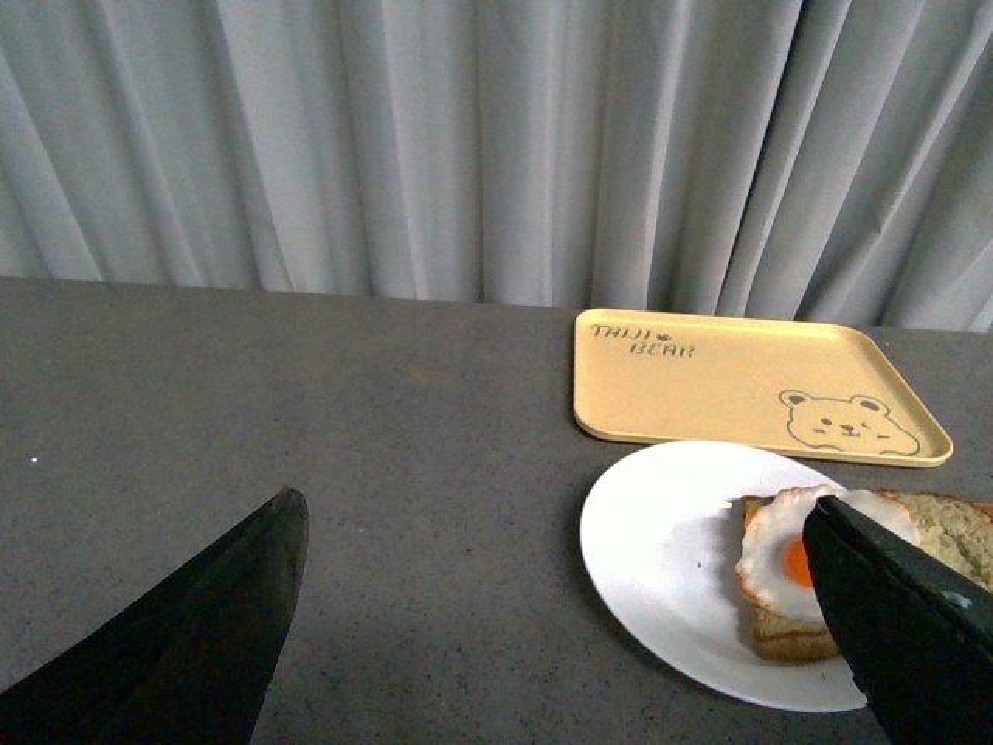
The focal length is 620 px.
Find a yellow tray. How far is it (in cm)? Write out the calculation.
Pixel: (795, 388)
Endpoints: (574, 369), (919, 399)
Size in pixels = sqrt((919 - 574)^2 + (399 - 369)^2) = 346 px
Physical size ≈ 31.3 cm
Depth = focal length * physical size / size in pixels = 620 * 31.3 / 346 = 56.1 cm
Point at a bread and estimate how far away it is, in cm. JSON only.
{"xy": [956, 528], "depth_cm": 35.6}
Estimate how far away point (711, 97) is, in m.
0.599
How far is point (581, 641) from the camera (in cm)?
34.9
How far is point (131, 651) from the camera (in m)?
0.064
